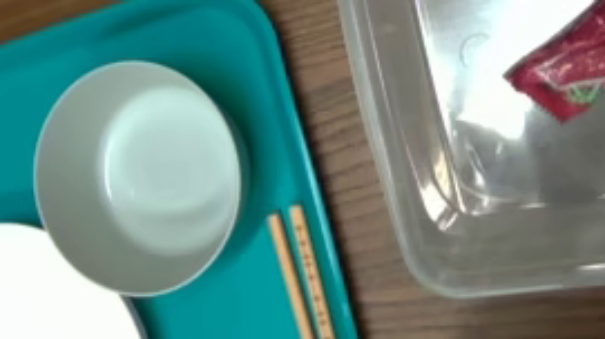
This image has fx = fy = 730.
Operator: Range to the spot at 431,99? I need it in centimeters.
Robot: 37 centimeters from the camera.
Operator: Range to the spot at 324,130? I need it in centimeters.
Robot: 39 centimeters from the camera.
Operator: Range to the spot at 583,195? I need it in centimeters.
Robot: 35 centimeters from the camera.
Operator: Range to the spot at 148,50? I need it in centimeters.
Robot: 41 centimeters from the camera.
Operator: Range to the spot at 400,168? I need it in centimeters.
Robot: 28 centimeters from the camera.
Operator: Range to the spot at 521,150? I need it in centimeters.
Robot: 36 centimeters from the camera.
